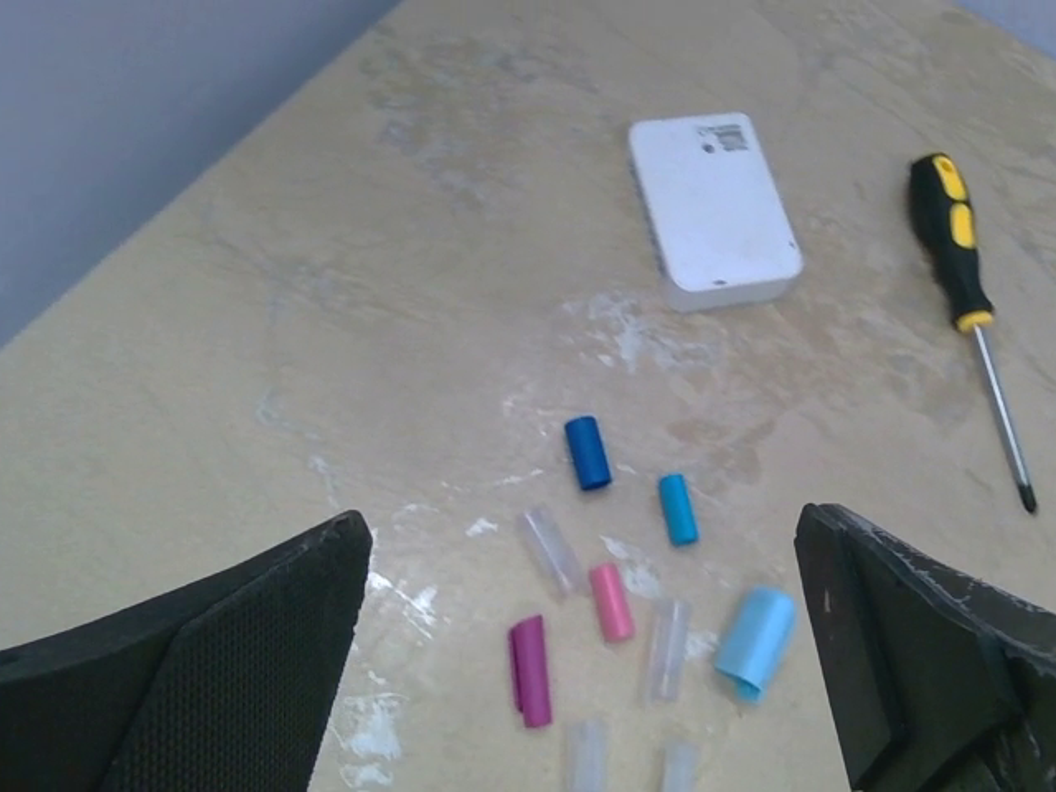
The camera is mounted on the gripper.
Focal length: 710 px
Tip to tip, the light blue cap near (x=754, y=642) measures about 4.1 cm.
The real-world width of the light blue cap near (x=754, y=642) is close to 2.3 cm.
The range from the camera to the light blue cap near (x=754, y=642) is 28.8 cm.
